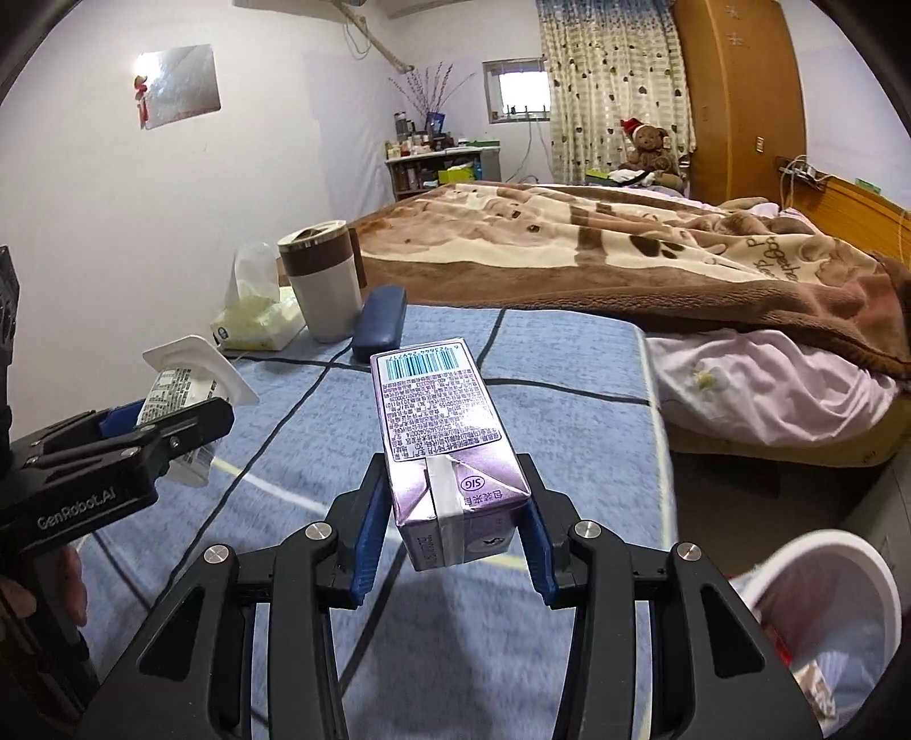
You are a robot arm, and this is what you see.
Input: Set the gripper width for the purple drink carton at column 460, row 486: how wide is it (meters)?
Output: 0.04
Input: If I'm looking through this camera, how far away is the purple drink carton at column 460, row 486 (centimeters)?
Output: 9
